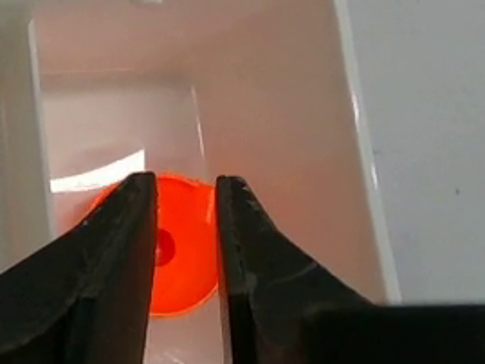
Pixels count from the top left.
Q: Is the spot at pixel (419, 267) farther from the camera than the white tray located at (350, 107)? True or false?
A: True
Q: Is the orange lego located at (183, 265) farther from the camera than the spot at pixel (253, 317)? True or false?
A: True
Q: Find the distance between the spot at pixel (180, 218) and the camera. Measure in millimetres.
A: 234 millimetres
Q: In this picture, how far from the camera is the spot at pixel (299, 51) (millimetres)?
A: 221 millimetres
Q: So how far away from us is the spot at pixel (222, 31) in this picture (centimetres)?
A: 23.5 centimetres
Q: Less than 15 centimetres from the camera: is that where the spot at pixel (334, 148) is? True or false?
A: False
